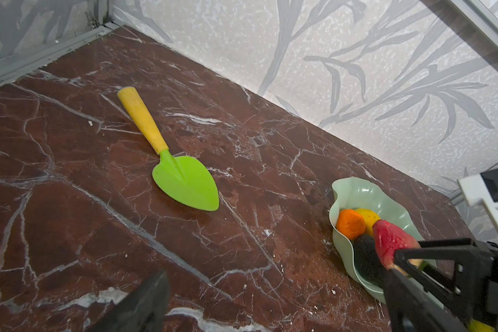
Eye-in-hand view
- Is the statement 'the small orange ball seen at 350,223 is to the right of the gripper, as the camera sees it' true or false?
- True.
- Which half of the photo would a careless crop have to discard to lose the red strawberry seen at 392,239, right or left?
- Right.
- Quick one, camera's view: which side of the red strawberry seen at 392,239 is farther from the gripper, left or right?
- Right.
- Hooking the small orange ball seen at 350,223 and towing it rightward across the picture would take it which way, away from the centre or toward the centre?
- Away from the centre.
